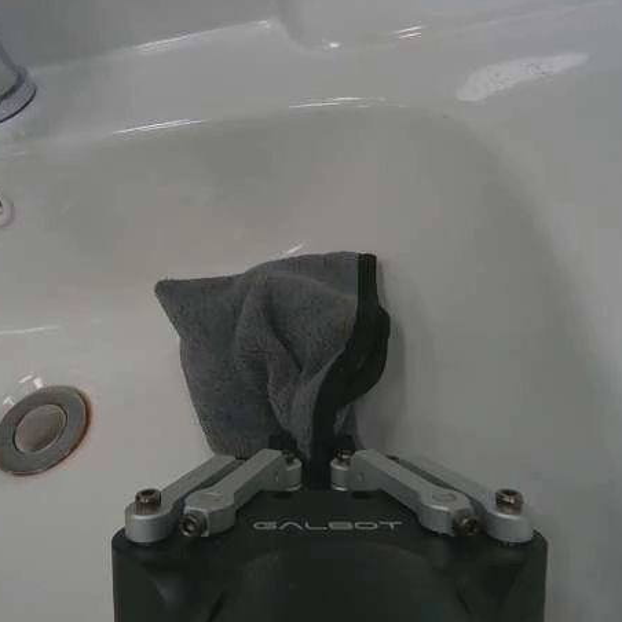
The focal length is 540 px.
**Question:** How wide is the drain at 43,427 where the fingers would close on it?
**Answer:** 0.059 metres

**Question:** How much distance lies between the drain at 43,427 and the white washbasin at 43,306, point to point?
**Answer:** 0.073 metres

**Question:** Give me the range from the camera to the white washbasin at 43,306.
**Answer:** 0.325 metres

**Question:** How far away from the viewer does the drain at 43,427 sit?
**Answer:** 0.316 metres

